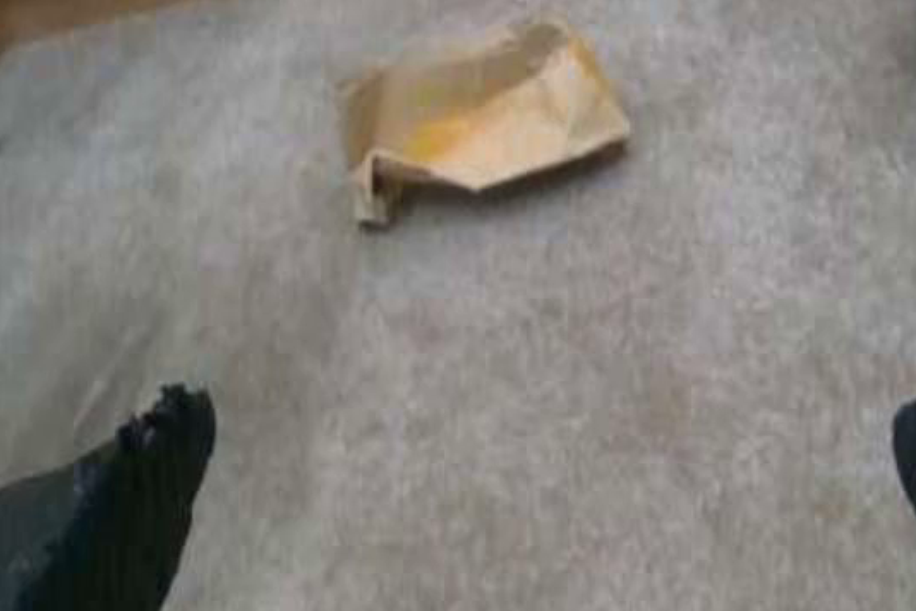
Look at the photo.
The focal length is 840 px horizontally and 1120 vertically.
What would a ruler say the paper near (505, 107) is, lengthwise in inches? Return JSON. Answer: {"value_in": 6.3}
